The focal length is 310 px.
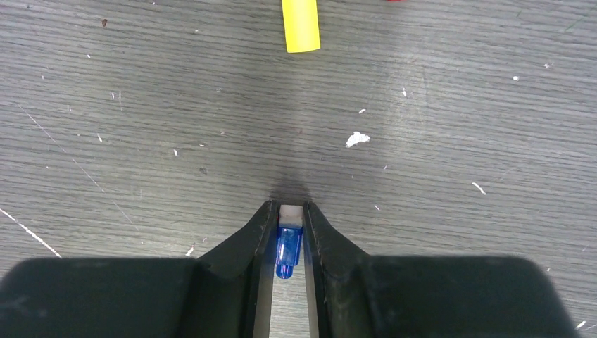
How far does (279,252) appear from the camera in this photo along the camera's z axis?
14.5 centimetres

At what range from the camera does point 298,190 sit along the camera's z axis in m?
0.147

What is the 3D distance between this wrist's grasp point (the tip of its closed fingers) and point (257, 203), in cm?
1.6

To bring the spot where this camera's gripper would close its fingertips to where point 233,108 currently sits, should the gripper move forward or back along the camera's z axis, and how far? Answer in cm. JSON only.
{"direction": "back", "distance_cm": 1.9}

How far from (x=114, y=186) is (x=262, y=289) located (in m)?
0.104

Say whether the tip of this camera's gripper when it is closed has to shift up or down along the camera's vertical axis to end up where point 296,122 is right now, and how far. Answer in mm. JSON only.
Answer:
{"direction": "up", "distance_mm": 40}

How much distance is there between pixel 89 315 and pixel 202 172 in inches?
4.59

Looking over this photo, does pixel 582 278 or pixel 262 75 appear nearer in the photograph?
pixel 262 75

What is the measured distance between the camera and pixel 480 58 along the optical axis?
120mm

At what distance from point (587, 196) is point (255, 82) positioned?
0.165m

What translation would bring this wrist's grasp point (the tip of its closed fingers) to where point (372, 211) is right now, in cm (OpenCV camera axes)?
(4.2, 0.1, 0.1)

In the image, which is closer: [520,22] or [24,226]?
[520,22]

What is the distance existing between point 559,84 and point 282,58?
4.47 inches

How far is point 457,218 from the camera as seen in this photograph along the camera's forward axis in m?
0.151

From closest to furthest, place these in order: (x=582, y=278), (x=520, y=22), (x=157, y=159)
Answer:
(x=520, y=22) → (x=157, y=159) → (x=582, y=278)

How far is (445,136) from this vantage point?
0.438 ft

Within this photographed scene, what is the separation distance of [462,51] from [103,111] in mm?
152

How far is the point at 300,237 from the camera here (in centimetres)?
14.5

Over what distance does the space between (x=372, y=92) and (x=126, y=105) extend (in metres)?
0.106

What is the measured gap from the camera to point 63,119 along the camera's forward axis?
134 mm

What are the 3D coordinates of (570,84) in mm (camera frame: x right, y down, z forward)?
(113, -36, 123)

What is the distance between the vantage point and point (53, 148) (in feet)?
0.460

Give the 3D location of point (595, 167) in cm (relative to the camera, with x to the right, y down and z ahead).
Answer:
(13.8, -0.2, 13.8)

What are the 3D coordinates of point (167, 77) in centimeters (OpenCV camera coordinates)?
(-5.3, -3.9, 12.6)

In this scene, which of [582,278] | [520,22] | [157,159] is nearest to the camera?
[520,22]

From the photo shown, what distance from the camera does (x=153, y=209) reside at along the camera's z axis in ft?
0.502

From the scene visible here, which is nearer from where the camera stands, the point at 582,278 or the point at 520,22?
the point at 520,22
